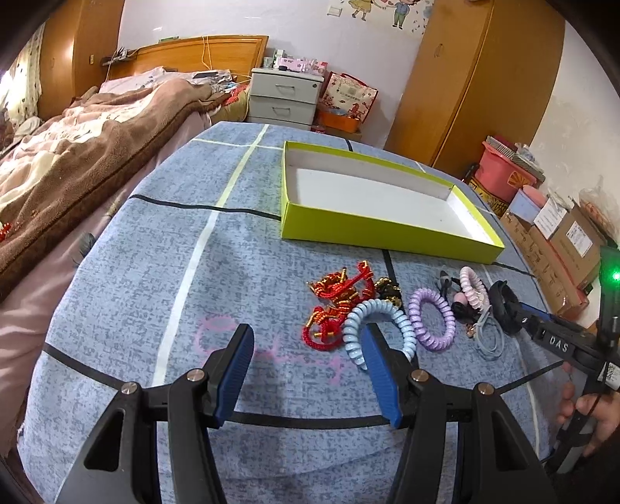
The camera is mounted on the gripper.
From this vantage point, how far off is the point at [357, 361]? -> about 13.1 cm
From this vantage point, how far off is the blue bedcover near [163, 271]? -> about 14.5 cm
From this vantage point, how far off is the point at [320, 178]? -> about 27.7 cm
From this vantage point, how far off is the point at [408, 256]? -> about 21.4 cm
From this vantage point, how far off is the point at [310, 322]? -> about 14.1 cm
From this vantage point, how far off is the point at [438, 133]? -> about 90.9 cm
